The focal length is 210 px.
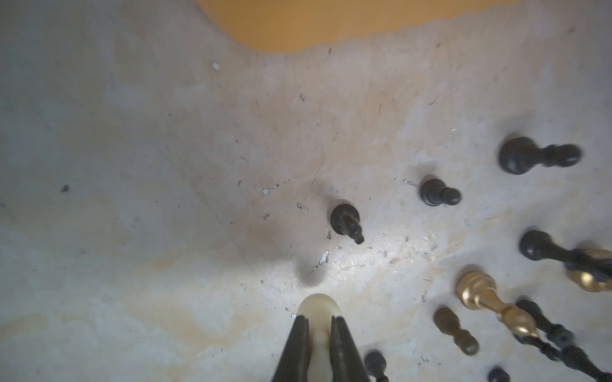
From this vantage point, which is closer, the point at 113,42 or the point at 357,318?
the point at 113,42

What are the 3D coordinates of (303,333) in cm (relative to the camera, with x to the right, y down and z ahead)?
(-0.3, 4.7, 8.1)

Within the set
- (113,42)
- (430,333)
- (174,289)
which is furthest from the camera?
(430,333)

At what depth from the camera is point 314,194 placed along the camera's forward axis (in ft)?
0.406

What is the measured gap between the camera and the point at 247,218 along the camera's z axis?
0.402 feet

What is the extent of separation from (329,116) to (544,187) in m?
0.146

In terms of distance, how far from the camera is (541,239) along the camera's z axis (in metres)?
0.138

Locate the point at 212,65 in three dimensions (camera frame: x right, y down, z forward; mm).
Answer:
(-49, -63, 106)

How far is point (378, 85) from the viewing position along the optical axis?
116 mm

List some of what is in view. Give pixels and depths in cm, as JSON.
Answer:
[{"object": "table", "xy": [133, 199], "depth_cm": 11.5}, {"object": "box", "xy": [297, 27], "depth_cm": 10.4}]

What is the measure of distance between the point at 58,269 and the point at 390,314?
198 millimetres

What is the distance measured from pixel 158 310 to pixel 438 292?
17.8 cm

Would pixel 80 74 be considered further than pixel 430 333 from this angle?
No

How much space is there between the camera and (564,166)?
0.109m

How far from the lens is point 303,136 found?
0.384ft

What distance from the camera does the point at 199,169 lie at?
0.115 metres

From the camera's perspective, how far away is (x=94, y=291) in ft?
0.400

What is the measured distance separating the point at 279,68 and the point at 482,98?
4.54 inches
